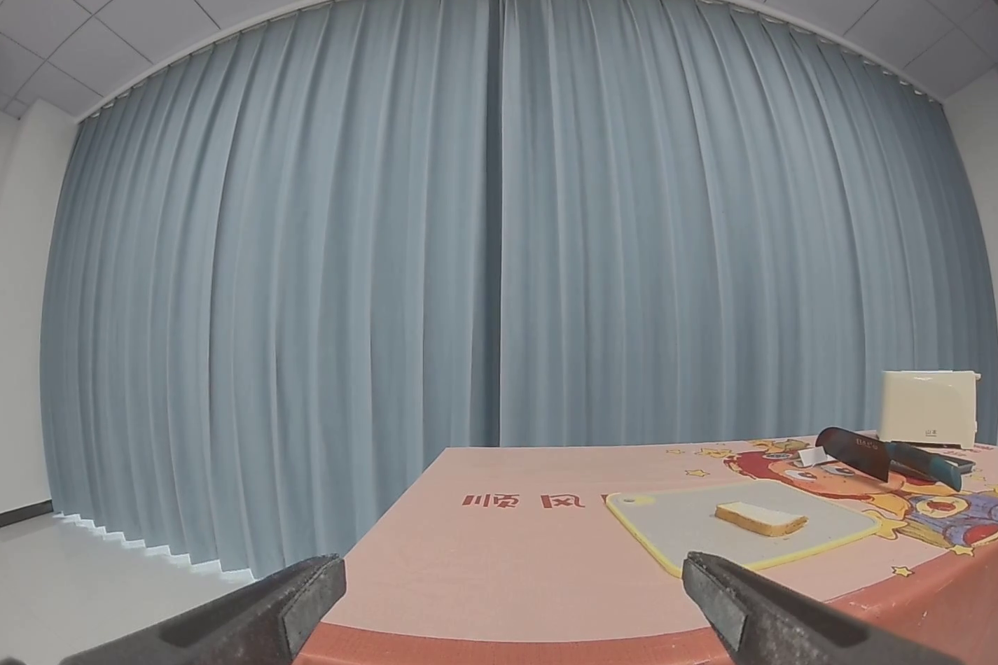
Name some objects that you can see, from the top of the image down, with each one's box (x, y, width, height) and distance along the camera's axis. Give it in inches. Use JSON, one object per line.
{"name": "white cutting board", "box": [606, 480, 273, 97], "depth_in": 12.8}
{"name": "bread slice", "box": [715, 502, 93, 36], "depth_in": 10.9}

